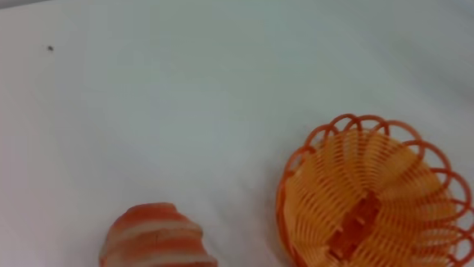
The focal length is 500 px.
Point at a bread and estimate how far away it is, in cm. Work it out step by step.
Position in the image: (155, 242)
Edges: (107, 235), (201, 235)
Apparent span = 201 - 107 = 94 px
Real span ≈ 5.3 cm
Depth = focal length * real span / apparent span = 500 * 5.3 / 94 = 28.2 cm
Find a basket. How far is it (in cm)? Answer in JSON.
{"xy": [408, 185], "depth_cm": 39.3}
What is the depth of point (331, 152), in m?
0.40
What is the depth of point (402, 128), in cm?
47.0
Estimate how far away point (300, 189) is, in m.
0.38
